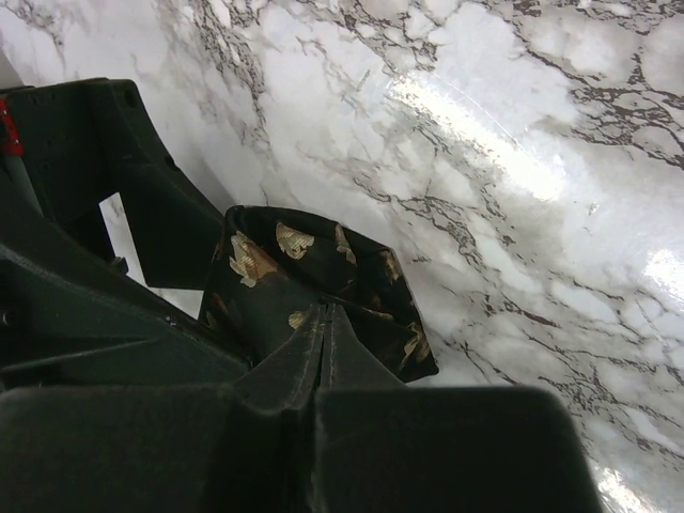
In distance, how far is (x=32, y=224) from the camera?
0.13 meters

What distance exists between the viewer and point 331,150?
0.20 m

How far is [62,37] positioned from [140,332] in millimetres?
272

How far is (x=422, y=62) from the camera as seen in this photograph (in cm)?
17.5

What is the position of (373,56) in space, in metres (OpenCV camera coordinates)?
(0.013, -0.090, 0.185)

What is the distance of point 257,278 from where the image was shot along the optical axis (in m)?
0.16

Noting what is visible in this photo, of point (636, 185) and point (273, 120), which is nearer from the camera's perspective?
point (636, 185)

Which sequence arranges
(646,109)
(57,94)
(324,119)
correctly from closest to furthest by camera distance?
(646,109) < (57,94) < (324,119)

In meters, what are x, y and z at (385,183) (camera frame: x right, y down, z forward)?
(0.018, -0.034, 0.187)

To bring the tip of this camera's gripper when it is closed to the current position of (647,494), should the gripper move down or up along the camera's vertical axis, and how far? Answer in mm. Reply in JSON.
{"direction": "down", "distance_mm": 64}

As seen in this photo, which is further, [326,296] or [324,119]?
[324,119]

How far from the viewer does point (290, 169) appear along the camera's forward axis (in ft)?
0.69

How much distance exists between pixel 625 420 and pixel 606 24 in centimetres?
14.0

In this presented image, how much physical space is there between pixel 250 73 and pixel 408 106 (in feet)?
0.30

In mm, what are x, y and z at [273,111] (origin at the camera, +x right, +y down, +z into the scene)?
(-36, -75, 212)

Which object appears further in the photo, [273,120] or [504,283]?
[273,120]

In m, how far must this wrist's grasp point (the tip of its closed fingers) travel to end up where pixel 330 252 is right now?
0.04

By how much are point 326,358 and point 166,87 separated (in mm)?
222

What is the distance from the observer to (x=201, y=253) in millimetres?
204

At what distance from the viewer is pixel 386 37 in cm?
18.2

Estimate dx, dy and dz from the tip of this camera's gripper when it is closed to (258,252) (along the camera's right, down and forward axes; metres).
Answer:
(-0.028, -0.022, 0.016)

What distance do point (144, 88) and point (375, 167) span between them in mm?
167

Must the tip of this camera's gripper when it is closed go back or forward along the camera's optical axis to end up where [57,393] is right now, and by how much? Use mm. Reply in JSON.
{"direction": "back", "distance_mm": 115}

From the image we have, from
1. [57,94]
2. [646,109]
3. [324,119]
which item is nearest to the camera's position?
[646,109]

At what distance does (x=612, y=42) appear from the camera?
0.472 feet

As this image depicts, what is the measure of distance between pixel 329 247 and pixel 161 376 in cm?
8.0

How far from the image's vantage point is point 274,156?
8.43 inches
